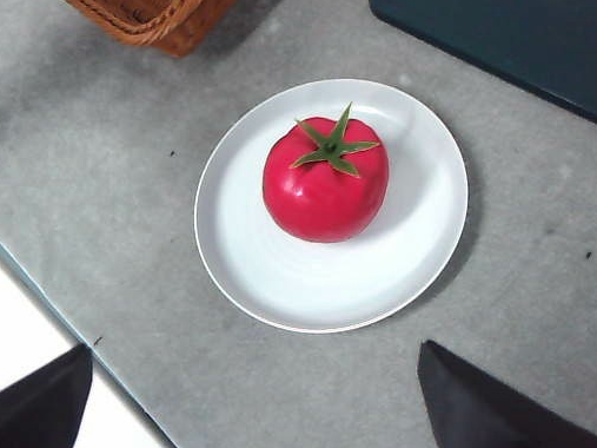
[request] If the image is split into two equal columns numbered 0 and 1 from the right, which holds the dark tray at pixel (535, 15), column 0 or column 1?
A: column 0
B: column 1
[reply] A: column 0
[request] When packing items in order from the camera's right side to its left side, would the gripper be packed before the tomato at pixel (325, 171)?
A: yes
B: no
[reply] B: no
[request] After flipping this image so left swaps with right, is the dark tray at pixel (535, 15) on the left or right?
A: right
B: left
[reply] B: left
